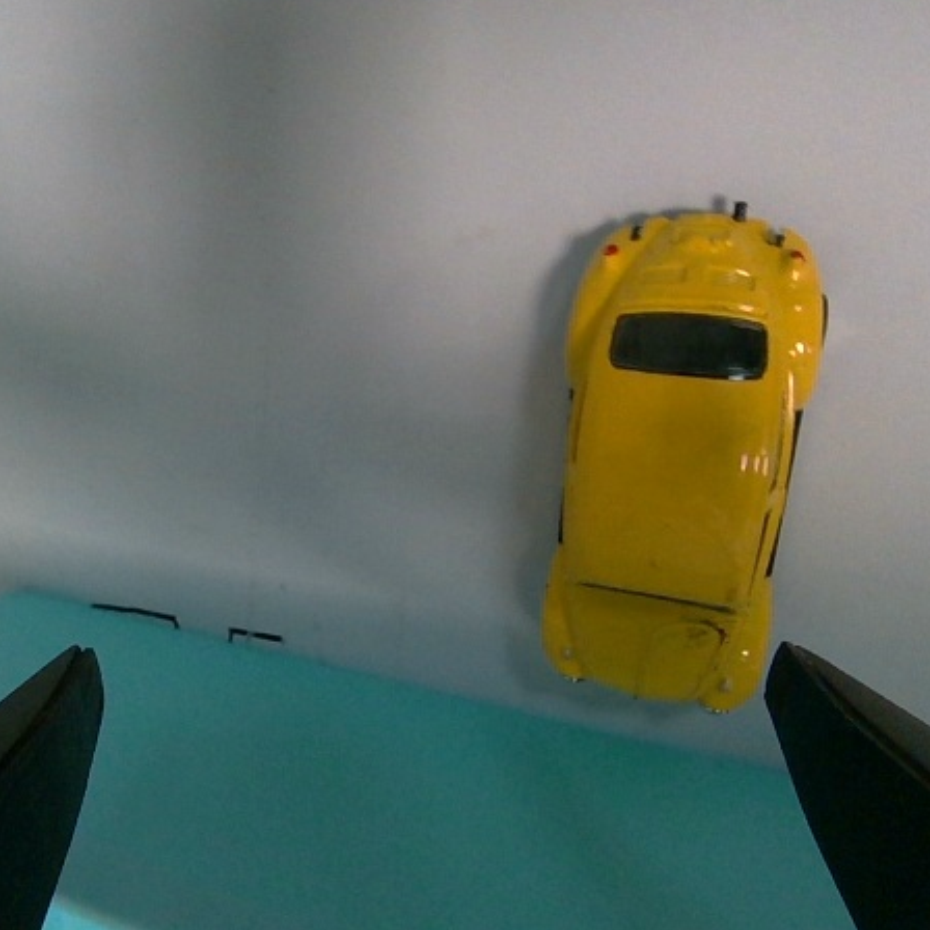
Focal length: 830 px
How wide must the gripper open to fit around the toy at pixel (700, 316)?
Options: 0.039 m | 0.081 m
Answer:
0.039 m
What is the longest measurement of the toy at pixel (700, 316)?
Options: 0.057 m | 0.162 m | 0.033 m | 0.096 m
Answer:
0.096 m
